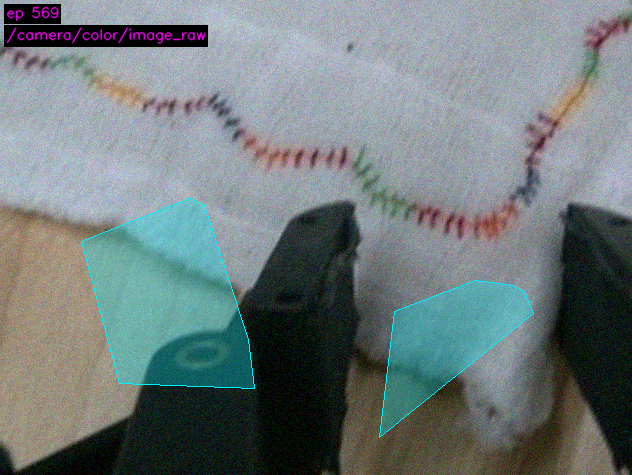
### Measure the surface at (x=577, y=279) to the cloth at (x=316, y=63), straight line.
The segment joining the surface at (x=577, y=279) and the cloth at (x=316, y=63) has a length of 2.8 inches.

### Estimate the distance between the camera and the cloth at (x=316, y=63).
The camera is separated from the cloth at (x=316, y=63) by 5.1 inches.

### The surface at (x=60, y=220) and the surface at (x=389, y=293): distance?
The segment joining the surface at (x=60, y=220) and the surface at (x=389, y=293) has a length of 2.6 inches.

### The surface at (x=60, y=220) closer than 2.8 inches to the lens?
no

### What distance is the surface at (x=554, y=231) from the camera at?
The camera depth at the surface at (x=554, y=231) is 3.9 inches.

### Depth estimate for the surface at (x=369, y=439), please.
The distance between the lens and the surface at (x=369, y=439) is 4.0 inches.

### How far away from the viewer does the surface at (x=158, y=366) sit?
Looking through the camera, the surface at (x=158, y=366) is about 2.9 inches away.

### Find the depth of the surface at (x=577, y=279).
The camera's distance to the surface at (x=577, y=279) comes out to 3.5 inches.

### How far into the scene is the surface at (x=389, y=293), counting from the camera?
As far as I can tell, the surface at (x=389, y=293) is 4.0 inches from the camera.

